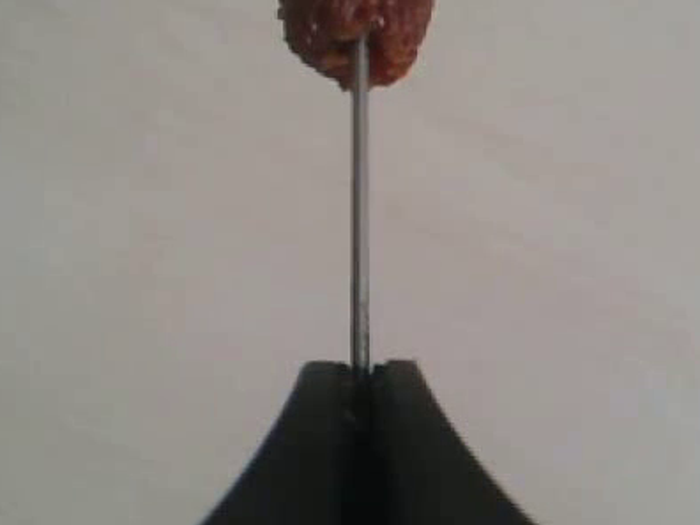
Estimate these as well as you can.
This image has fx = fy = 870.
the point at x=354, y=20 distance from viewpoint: 4 in
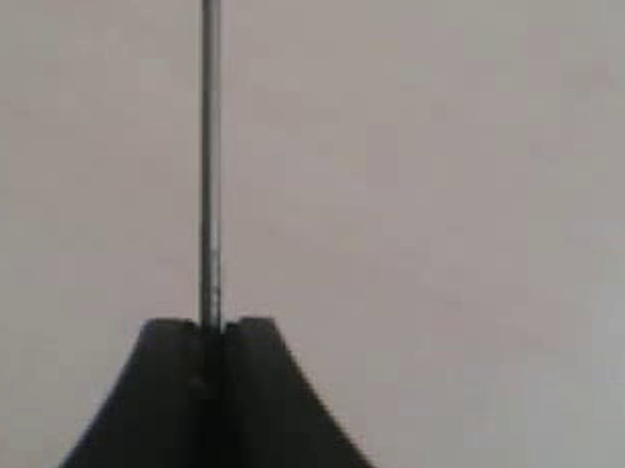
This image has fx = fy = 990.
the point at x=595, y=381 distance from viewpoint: 11 in
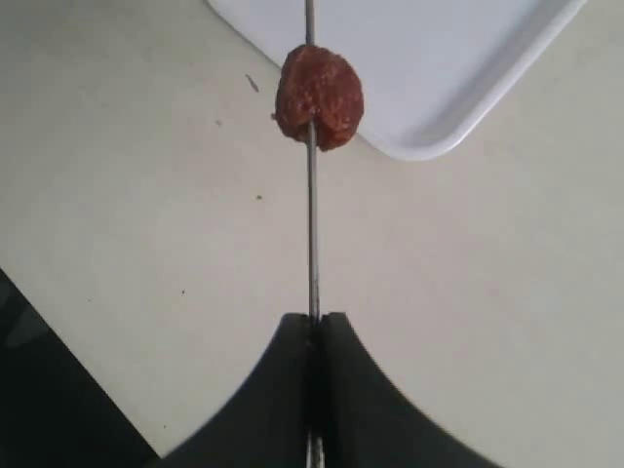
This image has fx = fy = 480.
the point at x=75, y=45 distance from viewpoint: 13 in
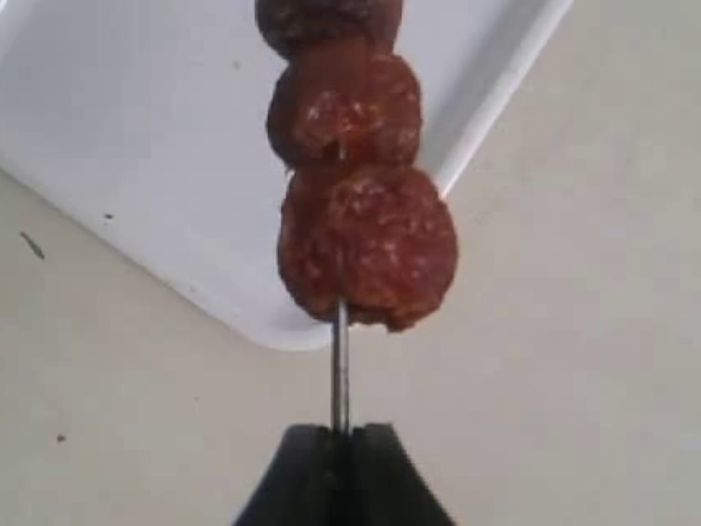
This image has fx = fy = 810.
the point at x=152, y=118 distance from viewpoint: 11 in
